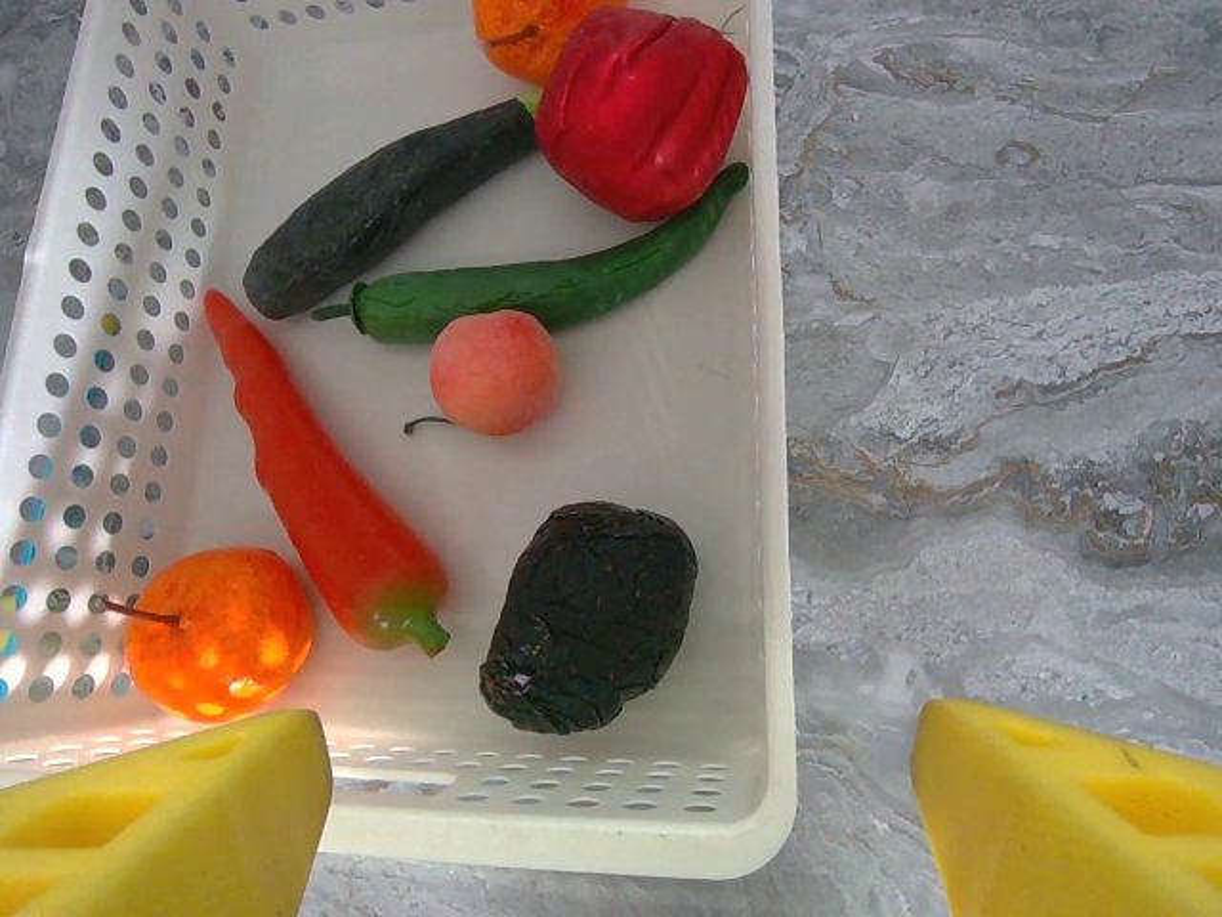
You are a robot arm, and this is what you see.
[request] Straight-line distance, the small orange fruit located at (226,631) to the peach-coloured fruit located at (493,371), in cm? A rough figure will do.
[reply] about 13 cm
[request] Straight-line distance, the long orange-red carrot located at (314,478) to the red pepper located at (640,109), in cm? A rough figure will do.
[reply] about 17 cm
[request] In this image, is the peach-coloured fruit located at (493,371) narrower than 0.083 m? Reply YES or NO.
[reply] YES
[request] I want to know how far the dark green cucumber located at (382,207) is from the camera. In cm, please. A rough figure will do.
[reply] about 29 cm
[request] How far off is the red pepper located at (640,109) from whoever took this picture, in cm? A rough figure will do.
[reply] about 24 cm
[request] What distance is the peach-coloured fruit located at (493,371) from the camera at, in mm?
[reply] about 251 mm
